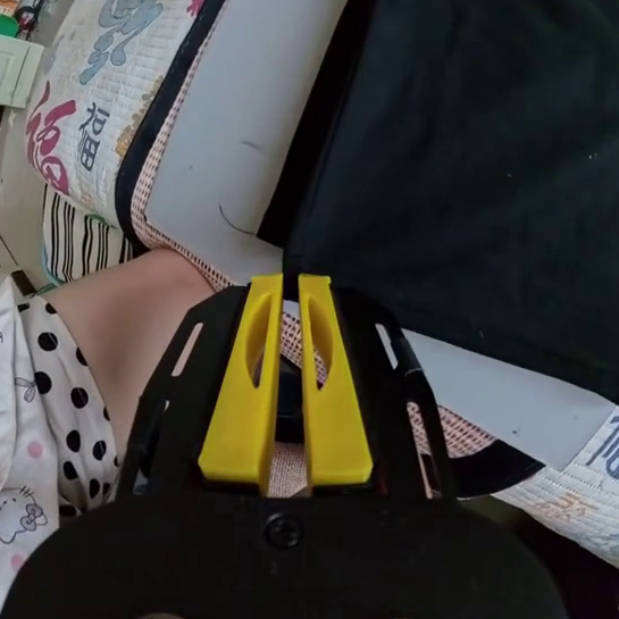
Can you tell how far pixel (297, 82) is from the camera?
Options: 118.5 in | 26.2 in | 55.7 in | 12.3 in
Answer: 12.3 in
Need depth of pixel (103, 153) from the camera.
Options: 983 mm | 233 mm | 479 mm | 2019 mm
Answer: 479 mm
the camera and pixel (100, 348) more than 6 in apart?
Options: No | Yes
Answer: Yes
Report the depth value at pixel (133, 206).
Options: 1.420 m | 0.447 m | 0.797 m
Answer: 0.447 m
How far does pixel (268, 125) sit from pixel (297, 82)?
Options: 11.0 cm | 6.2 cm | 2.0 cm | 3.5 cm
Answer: 6.2 cm
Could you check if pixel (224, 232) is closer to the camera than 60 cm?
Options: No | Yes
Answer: Yes
